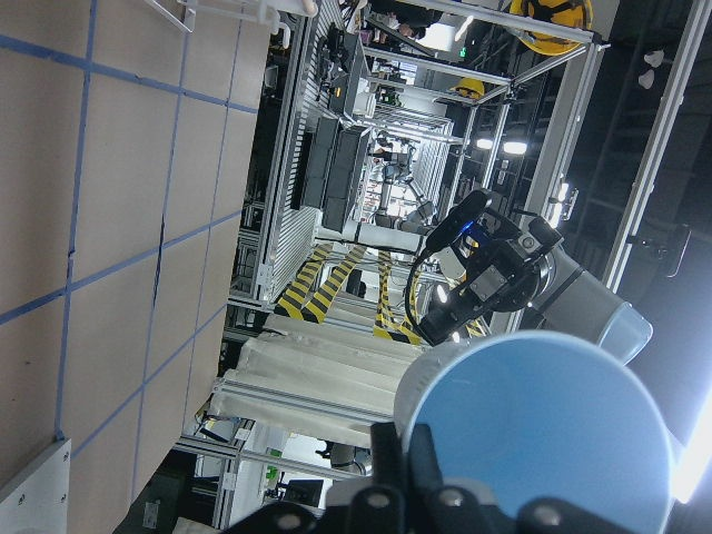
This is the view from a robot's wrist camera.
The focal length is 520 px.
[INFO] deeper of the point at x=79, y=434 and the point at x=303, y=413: The point at x=303, y=413.
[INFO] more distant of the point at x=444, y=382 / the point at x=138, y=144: The point at x=138, y=144.
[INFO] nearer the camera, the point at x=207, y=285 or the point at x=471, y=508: The point at x=471, y=508.
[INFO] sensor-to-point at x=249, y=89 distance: 43.6 in.
